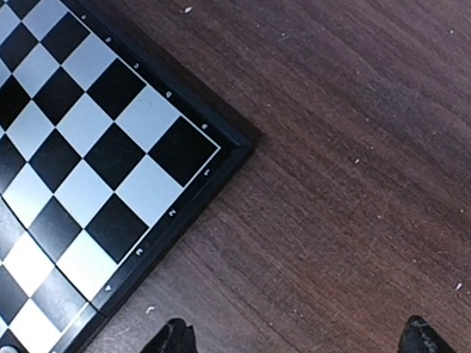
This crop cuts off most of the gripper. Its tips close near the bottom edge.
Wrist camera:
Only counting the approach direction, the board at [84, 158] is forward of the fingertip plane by 5.6 in.
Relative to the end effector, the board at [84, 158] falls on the left.
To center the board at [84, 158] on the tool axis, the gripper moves 5.2 in to the left and 1.1 in down.
